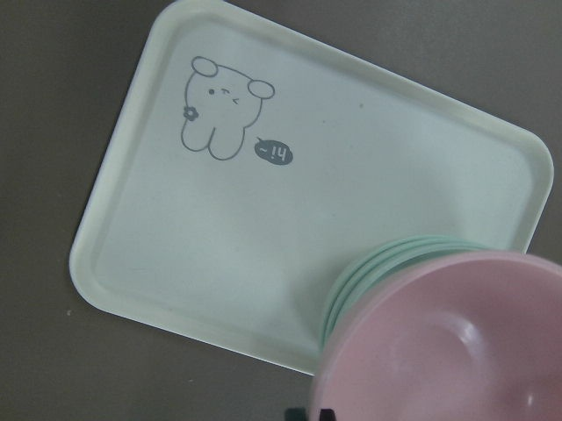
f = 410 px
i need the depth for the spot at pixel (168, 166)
27.7 cm.
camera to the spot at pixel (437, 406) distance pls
21.1 cm.
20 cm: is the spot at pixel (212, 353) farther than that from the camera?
Yes.
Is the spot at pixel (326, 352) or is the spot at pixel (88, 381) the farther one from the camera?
The spot at pixel (88, 381).
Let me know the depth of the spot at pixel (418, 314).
20.7 cm.
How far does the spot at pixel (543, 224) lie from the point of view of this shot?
31.7 cm.
